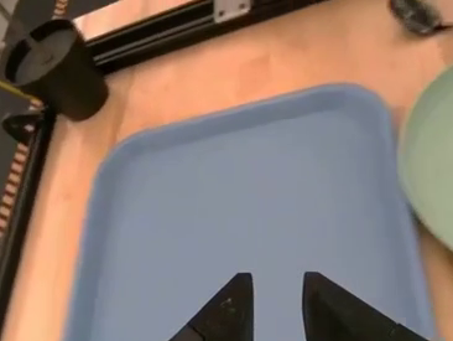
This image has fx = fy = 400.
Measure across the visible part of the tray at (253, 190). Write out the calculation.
Real size ≈ 34.5 cm
Edges: (66, 321), (416, 245)
Apparent size = √((416 - 66)² + (321 - 245)²) = 358 px
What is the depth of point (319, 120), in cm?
43.8
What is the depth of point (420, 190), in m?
0.355
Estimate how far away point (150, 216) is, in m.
0.463
